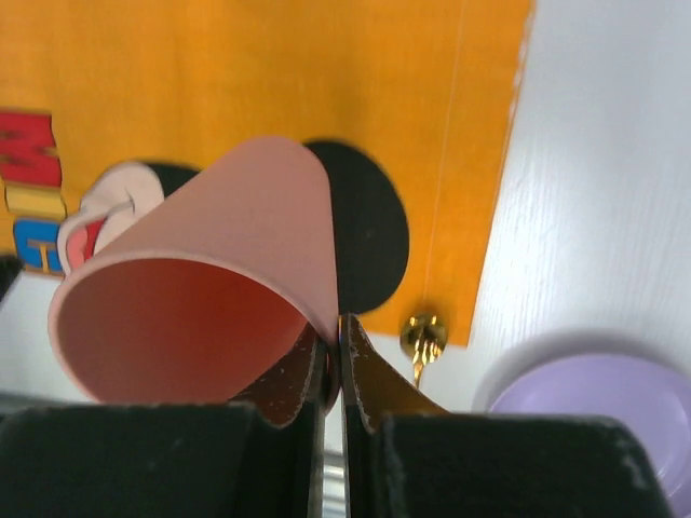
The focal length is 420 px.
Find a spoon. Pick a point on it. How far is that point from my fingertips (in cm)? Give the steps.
Where the fingertips would meet: at (334, 320), depth ~ 14.9 cm
Spoon: at (423, 337), depth ~ 37.9 cm
Ahead = object depth - fingertip depth = 37.9 - 14.9 = 23.0 cm
Right of the fingertips ~ 7.4 cm
Down from the fingertips ~ 4.7 cm
Total distance = sqrt(ahead**2 + right**2 + down**2) = sqrt(23.0**2 + 7.4**2 + 4.7**2) = 24.6 cm
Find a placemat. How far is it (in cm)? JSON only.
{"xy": [270, 66], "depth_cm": 35.6}
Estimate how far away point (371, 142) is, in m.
0.358
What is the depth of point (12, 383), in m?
0.537
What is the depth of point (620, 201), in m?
0.333
